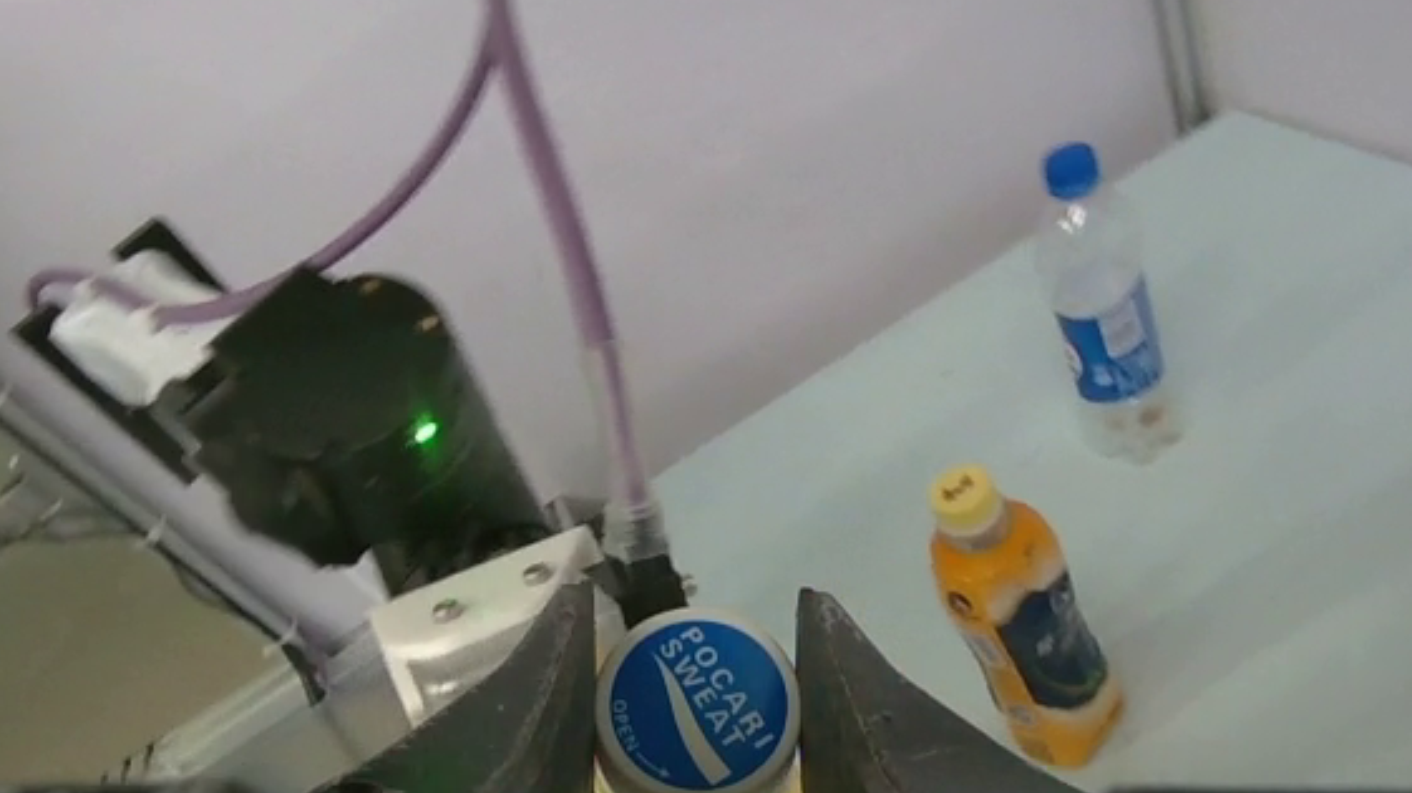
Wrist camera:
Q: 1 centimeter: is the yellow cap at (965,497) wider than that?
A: yes
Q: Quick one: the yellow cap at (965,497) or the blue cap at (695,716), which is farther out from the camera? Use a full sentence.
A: Comparing how far the blue cap at (695,716) and the yellow cap at (965,497) are from the camera, the farther is the yellow cap.
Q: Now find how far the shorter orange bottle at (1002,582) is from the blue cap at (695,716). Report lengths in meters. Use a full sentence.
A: From the blue cap at (695,716) to the shorter orange bottle at (1002,582) it is 0.361 meters.
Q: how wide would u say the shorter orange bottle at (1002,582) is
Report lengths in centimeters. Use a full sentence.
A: The span of the shorter orange bottle at (1002,582) from edge to edge is 5.7 centimeters.
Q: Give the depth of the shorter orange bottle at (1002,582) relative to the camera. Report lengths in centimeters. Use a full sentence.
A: From the lens, the shorter orange bottle at (1002,582) is about 45.9 centimeters away.
